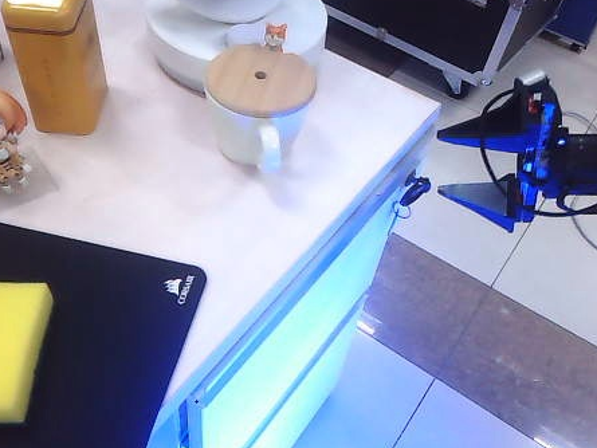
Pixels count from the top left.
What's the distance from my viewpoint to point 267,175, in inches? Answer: 23.6 in, roughly.
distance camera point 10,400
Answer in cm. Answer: Somewhere near 38.9 cm.
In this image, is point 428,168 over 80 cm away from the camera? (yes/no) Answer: Yes
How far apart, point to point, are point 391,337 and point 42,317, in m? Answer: It's about 1.018 m.
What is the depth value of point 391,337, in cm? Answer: Roughly 135.7 cm.
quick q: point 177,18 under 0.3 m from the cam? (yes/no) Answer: No
